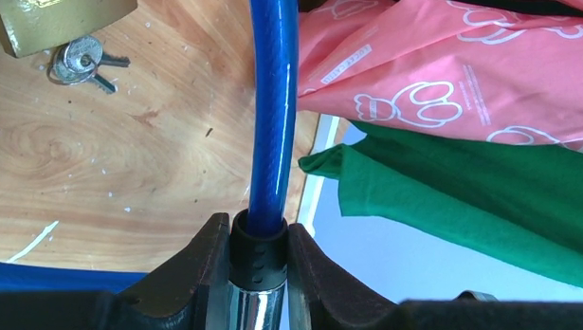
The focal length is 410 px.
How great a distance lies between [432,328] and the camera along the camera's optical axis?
3.4 cm

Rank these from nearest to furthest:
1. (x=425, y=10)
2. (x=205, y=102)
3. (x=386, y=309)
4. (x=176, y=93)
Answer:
(x=386, y=309), (x=425, y=10), (x=176, y=93), (x=205, y=102)

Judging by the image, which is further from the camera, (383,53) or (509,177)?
(509,177)

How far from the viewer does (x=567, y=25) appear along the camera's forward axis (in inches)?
8.93

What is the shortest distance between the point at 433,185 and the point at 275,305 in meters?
0.203

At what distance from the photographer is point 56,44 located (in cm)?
16.6

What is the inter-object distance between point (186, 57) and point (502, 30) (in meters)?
0.187

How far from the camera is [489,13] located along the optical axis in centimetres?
23.5

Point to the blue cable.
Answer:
(273, 89)

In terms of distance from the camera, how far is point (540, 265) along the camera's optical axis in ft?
0.875

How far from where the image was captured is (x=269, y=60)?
0.109 metres

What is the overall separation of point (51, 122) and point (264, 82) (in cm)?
14.3

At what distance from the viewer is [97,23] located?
17.9 centimetres

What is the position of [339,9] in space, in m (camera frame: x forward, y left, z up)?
(0.314, -0.035, 0.117)

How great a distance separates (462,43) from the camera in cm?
23.3

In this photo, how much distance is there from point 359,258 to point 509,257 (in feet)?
1.679

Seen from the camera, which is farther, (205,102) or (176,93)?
(205,102)

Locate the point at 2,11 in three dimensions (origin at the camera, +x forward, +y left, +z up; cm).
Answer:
(14.4, 10.7, 5.7)
